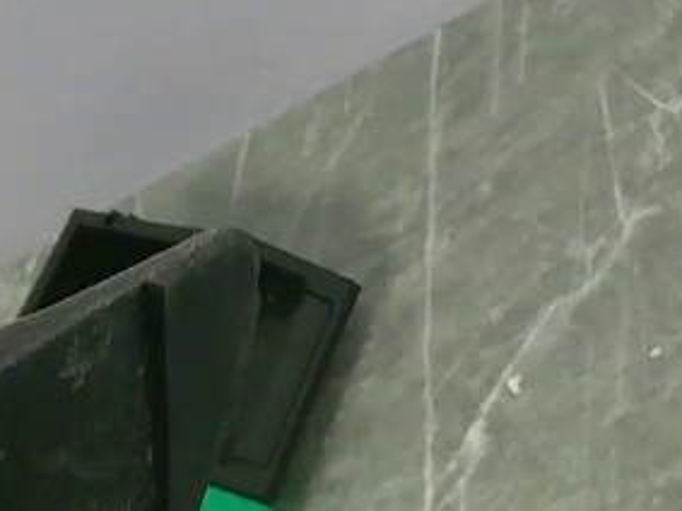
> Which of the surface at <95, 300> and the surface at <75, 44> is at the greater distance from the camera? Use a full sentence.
Between the surface at <95, 300> and the surface at <75, 44>, the one lying at greater depth is the surface at <75, 44>.
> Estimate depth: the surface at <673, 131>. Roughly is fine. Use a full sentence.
The camera sees the surface at <673, 131> at a depth of 55 cm.
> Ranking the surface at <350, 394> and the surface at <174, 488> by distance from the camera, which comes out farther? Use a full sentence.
Comparing the surface at <174, 488> and the surface at <350, 394>, the more distant object is the surface at <350, 394>.
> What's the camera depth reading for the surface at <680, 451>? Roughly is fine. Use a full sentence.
The surface at <680, 451> has a depth from the camera of 48 cm.
